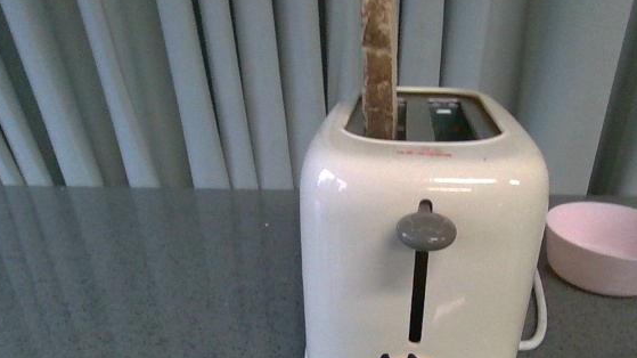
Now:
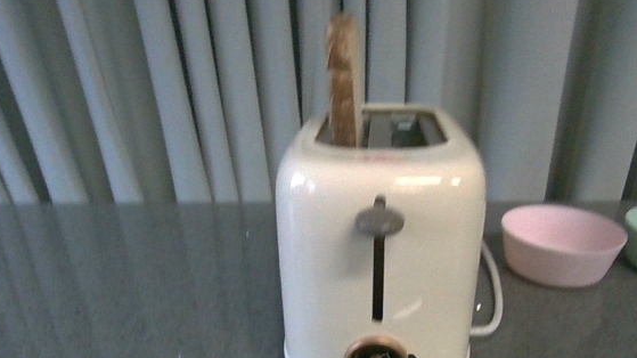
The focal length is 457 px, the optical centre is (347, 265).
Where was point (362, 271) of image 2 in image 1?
[401, 285]
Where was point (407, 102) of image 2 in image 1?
[442, 85]
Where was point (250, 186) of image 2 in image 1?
[270, 172]
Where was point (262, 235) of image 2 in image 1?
[282, 227]
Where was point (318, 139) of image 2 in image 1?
[348, 127]
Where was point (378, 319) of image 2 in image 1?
[416, 339]
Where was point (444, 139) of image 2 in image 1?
[498, 132]
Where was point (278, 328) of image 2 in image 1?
[298, 334]
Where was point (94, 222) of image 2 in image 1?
[107, 209]
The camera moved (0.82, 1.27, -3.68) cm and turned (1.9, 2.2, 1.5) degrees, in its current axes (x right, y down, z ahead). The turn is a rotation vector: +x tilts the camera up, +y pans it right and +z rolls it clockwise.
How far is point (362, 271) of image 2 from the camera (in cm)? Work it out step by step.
Same point in image 1: (401, 285)
Lens distortion: small
Corrected for the turn = (401, 285) rotated by (-1.9, -2.2, -1.5) degrees = (384, 299)
Parallax in y = 299 - 271 = 28 px
Pixels from centre = 299 - 265 = 34 px
Depth = (focal length × move down - pixels from centre × move ahead) / parallax = (457 × 1.27 - 34 × (-3.68)) / 28 = (580.39 - (-125.12)) / 28 = 705.51 / 28 = 25.2 cm
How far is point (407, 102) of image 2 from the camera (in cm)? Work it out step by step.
Same point in image 1: (442, 85)
Lens distortion: small
Corrected for the turn = (442, 85) rotated by (-1.9, -2.2, -1.5) degrees = (418, 101)
Parallax in x = 418 - 407 = 11 px
Pixels from centre = 418 - 347 = 71 px
Depth = (focal length × move right - pixels from centre × move ahead) / parallax = (457 × 0.82 - 71 × (-3.68)) / 11 = (374.74 - (-261.28)) / 11 = 636.02 / 11 = 57.8 cm
